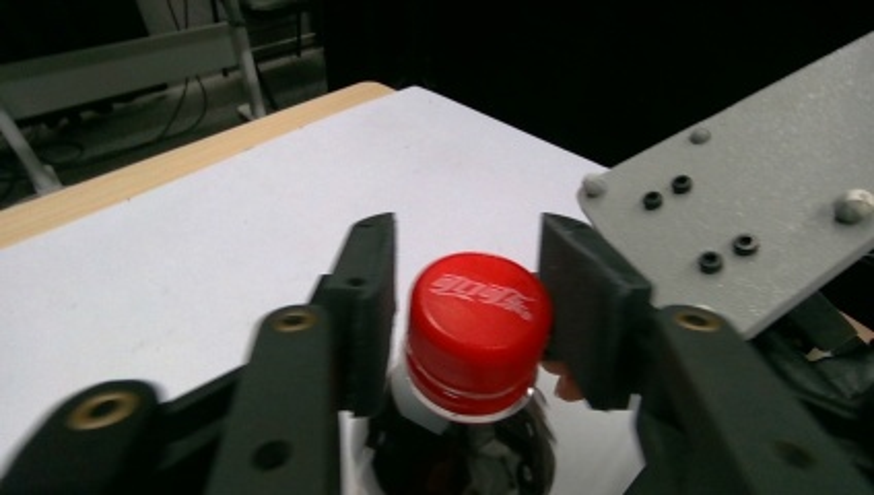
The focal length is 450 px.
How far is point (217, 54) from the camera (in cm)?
157.5
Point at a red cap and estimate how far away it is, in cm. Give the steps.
Location: (481, 308)
Opposite edges: (457, 414), (492, 257)
Span in pixels = sqrt((492 - 457)^2 + (414 - 257)^2) = 161 px
True span ≈ 3.4 cm
Distance = focal length * true span / span in pixels = 450 * 3.4 / 161 = 9.5 cm
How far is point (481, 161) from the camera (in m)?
0.501
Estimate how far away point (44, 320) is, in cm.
32.5
